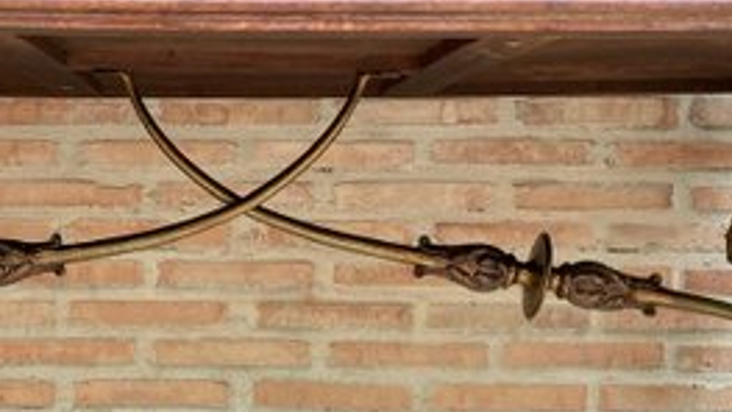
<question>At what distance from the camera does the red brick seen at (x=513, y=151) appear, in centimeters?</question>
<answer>217.2 cm</answer>
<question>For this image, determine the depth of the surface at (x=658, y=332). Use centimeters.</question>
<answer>218.6 cm</answer>
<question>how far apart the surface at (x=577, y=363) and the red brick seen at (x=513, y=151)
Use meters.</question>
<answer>0.331 m</answer>
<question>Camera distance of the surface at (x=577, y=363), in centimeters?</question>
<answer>220.1 cm</answer>
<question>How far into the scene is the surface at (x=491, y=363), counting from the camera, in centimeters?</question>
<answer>220.3 cm</answer>
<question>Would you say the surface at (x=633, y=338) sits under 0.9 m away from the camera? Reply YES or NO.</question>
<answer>NO</answer>
